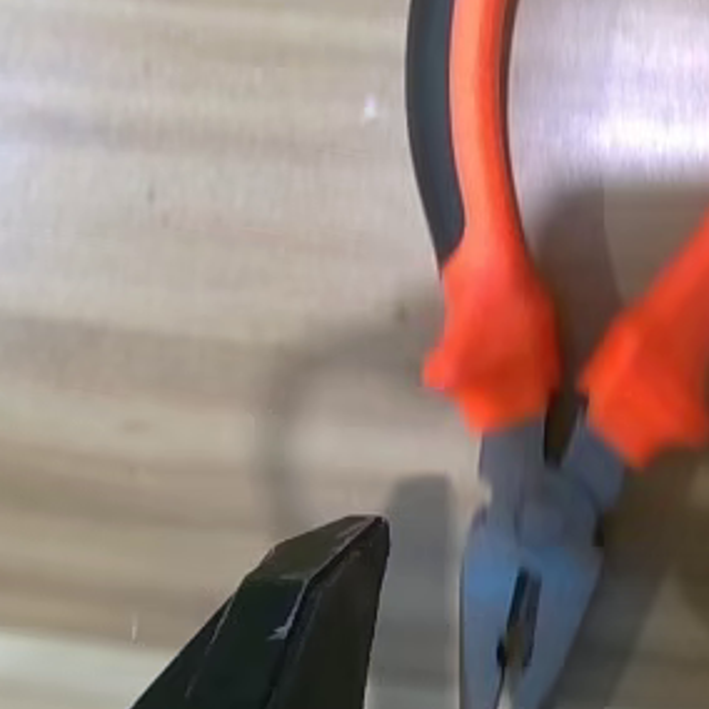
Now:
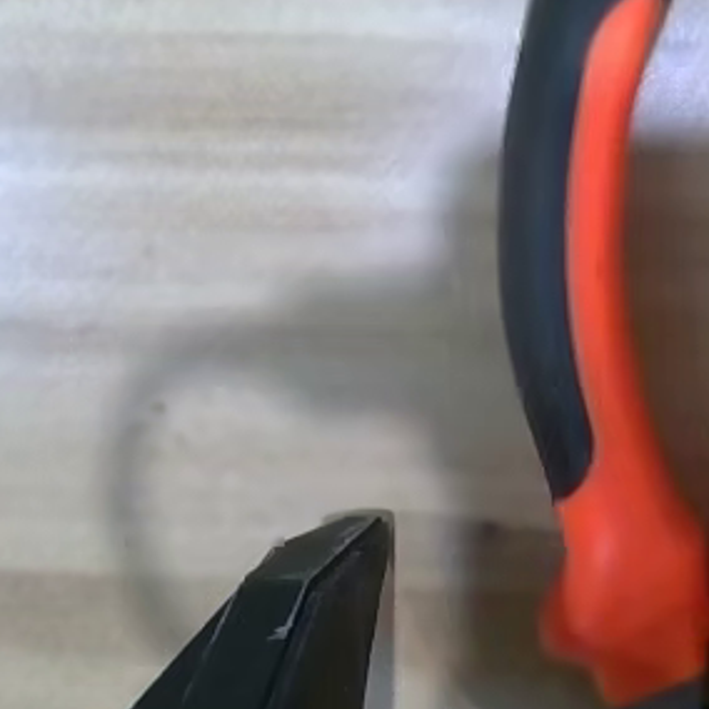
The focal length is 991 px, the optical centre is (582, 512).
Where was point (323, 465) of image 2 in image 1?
[273, 253]
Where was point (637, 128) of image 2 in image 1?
out of view
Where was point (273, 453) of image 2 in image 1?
[235, 240]
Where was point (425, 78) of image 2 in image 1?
out of view
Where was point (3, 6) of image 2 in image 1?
out of view
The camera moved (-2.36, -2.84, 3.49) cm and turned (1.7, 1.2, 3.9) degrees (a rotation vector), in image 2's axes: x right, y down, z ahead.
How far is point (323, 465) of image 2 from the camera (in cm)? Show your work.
Same point in image 1: (273, 253)
Lens distortion: small
Corrected for the turn = (273, 253) rotated by (-1.7, -1.2, -3.9) degrees = (236, 305)
Parallax in y = 305 - 465 = -160 px
Pixels from centre = 305 - 512 = -207 px
Depth = (focal length · move down - pixels from centre · move ahead) / parallax = (991 · (-2.84) - (-207) · 3.49) / (-160) = (-2814.44 - (-722.43)) / (-160) = -2092.01 / (-160) = 13.1 cm
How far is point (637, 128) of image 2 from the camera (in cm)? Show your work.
Same point in image 1: out of view, so can't triangulate
Estimated depth ≈ 11.9 cm
